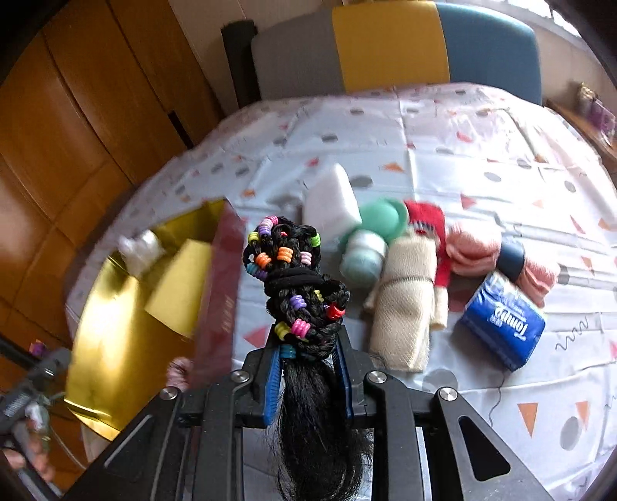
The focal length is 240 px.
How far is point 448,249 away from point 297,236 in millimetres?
137

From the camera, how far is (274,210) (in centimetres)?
29.7

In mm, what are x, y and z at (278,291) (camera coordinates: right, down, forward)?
(-12, 10, 102)

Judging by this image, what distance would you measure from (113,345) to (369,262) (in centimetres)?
36.0

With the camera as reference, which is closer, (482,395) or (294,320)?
(294,320)

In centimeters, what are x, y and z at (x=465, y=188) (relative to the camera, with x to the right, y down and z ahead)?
(20.3, -10.3, 24.1)

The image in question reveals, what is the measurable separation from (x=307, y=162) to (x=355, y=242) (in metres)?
0.220

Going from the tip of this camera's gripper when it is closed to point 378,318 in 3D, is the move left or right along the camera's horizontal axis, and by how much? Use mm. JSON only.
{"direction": "right", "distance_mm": 50}

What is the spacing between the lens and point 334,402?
89mm

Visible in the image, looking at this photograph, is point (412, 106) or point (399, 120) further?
point (412, 106)

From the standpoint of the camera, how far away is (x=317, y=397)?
0.294ft

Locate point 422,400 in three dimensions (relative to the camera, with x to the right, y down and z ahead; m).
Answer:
(0.041, 0.047, 0.067)

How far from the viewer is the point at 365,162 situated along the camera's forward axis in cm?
31.3

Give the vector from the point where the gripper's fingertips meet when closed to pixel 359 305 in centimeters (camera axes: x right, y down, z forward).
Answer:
(4.4, -0.6, 6.7)

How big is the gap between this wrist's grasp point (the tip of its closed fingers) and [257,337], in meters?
0.088

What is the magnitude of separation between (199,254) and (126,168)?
97.5cm

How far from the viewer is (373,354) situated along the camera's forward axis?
0.153 meters

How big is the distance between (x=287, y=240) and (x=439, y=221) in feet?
0.522

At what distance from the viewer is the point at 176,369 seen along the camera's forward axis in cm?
18.4

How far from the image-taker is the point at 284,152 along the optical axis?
1.300ft

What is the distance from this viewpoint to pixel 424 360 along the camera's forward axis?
0.446ft

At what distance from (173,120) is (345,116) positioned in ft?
3.331

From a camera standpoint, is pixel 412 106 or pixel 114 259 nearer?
pixel 114 259

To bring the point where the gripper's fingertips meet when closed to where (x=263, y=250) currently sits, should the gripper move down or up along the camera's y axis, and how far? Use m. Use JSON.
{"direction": "up", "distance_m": 0.045}

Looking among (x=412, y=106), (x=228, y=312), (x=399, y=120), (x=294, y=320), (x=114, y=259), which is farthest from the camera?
(x=412, y=106)

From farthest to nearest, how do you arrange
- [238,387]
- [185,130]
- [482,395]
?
1. [185,130]
2. [482,395]
3. [238,387]

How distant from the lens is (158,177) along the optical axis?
0.593 metres
